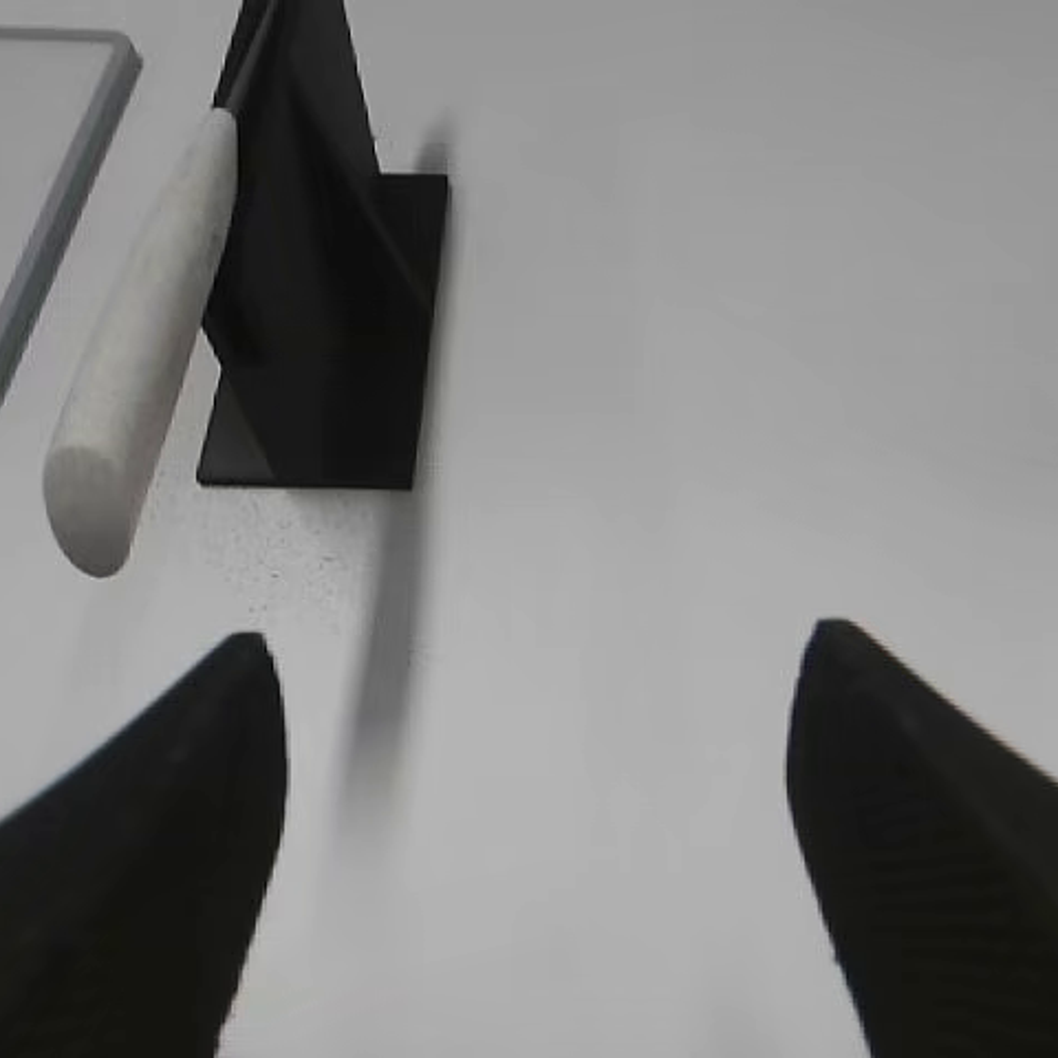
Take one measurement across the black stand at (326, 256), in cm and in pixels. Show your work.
Physical size ≈ 16.2 cm
Edge pixels: (300, 486), (351, 48)
Apparent size = √((351 − 300)² + (486 − 48)²) = 441 px
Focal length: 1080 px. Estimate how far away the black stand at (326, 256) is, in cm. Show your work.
Distance = focal length × physical size / apparent size = 1080 × 16.2 / 441 = 39.7 cm
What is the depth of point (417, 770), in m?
0.335
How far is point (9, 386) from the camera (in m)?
0.416
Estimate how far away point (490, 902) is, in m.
0.316
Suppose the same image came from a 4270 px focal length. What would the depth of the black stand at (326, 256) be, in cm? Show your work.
Distance = focal length × physical size / apparent size = 4270 × 16.2 / 441 = 156.9 cm
